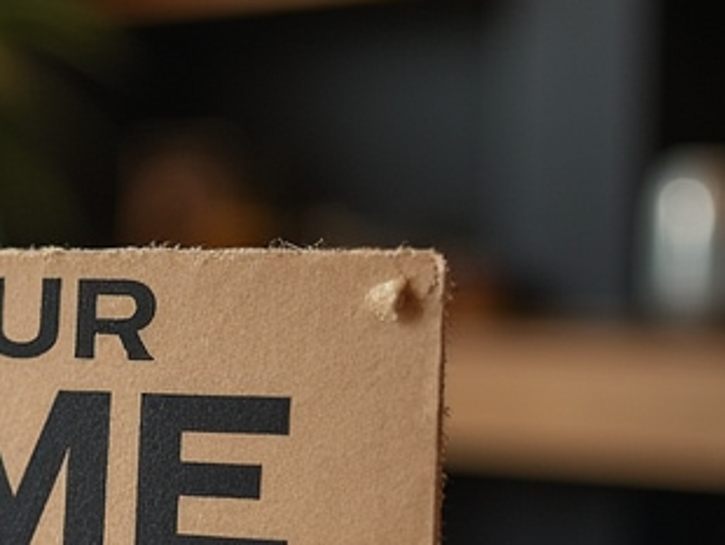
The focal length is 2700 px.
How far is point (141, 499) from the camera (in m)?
0.973
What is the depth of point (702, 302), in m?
2.434
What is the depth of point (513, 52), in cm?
263.9
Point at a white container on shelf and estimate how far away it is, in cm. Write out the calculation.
Location: (702, 237)
Edge pixels: (702, 146), (702, 323)
Apparent size = 323 - 146 = 177 px
Actual size ≈ 16.0 cm
Depth = focal length · actual size / apparent size = 2700 · 16.0 / 177 = 244.1 cm
